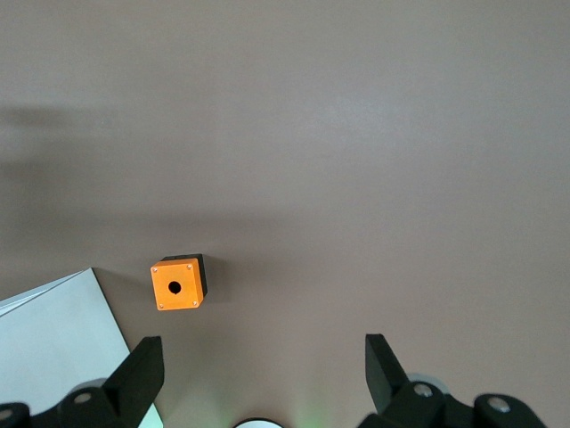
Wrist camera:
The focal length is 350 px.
Can you tell how far point 29,32 is from the camera?
(A) 180 cm (B) 58 cm (C) 102 cm
(B) 58 cm
Can you tell how far point 256,54 is from the camera?
(A) 30 cm (B) 57 cm (C) 108 cm (D) 16 cm
(B) 57 cm
Can you tell how far point 530,283 is from the camera?
(A) 62 cm (B) 100 cm
(A) 62 cm
